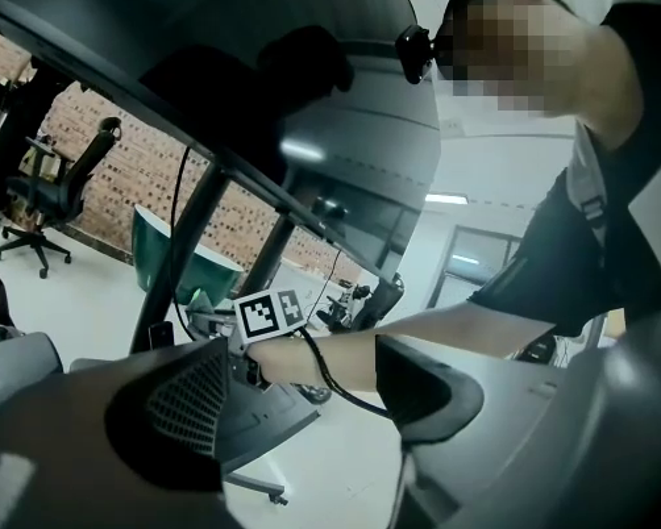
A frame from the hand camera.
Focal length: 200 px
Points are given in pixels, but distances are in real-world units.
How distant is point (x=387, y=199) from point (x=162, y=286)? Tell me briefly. Close to 55 centimeters.
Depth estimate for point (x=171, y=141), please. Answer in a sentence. I'd estimate 148 centimeters.
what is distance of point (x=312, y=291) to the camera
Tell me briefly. Roughly 279 centimeters.
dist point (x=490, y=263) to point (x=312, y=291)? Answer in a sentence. It's about 295 centimeters.
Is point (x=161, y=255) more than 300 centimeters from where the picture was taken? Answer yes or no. no
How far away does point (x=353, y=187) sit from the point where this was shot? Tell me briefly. Depth: 37 centimeters.
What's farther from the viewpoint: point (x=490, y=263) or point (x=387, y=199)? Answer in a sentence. Point (x=490, y=263) is further away.
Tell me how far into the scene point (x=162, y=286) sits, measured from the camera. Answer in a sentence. That's 27 centimeters.
